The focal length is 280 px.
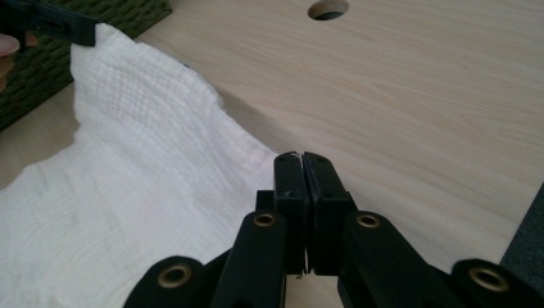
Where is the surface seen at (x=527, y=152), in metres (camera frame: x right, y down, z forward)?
(0.171, -0.001, 0.184)

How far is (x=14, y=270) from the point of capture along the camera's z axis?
0.231 metres

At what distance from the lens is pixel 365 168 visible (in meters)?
0.207

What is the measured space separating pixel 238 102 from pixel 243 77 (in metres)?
0.037

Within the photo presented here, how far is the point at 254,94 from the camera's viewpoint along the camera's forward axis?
0.282 meters

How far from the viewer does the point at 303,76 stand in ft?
0.920

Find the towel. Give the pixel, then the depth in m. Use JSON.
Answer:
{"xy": [127, 193], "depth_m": 0.247}

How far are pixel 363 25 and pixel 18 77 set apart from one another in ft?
1.385

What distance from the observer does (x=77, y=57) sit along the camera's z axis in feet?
0.853

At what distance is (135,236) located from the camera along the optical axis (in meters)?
0.221

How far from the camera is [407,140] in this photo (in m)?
0.211

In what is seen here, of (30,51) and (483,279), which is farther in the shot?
(30,51)

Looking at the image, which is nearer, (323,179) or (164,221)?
(323,179)

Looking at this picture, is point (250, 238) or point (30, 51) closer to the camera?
point (250, 238)

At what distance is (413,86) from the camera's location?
239 mm

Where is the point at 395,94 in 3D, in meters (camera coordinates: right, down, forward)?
(0.107, -0.051, 0.239)

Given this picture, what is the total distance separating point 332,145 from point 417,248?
0.094 metres

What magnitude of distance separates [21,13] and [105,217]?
17.9 cm
